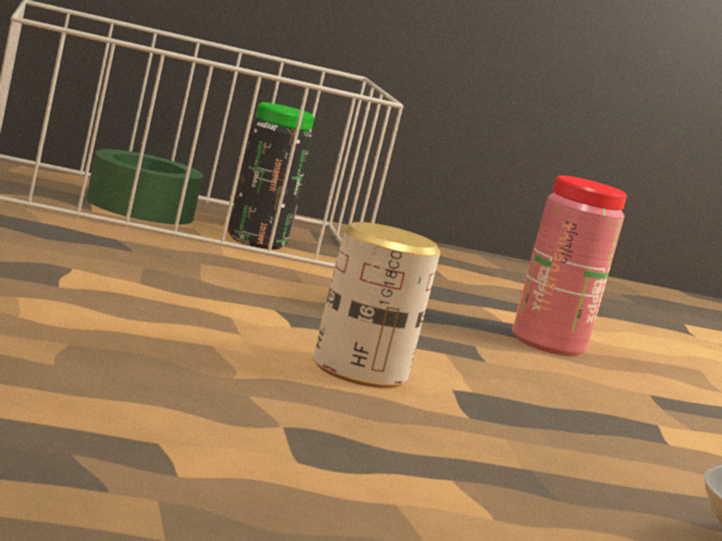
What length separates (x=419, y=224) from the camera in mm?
1856

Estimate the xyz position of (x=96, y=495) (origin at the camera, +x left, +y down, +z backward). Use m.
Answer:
(0.140, 0.119, -0.844)

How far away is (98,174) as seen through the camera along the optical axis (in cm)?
159.1

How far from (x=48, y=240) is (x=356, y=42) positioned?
20.75 inches

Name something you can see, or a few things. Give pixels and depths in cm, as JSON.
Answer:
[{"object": "can", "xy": [375, 305], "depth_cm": 116.5}]

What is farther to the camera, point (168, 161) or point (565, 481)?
point (168, 161)

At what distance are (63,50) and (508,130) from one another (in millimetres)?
514

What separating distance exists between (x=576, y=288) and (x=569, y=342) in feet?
0.165

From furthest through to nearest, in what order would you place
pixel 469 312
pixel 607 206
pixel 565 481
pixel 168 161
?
pixel 168 161 > pixel 469 312 > pixel 607 206 > pixel 565 481

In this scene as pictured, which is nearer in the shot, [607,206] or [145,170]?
[607,206]

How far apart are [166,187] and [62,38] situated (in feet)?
0.612

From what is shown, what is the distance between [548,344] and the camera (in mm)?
1431

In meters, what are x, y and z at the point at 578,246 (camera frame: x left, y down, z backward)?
(-0.192, -0.021, -1.413)

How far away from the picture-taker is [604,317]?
1662 millimetres

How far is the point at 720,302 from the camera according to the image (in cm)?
193.4

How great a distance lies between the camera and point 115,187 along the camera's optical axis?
1.577m

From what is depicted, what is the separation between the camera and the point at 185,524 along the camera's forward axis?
0.835 meters

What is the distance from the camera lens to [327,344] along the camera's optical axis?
3.890 ft
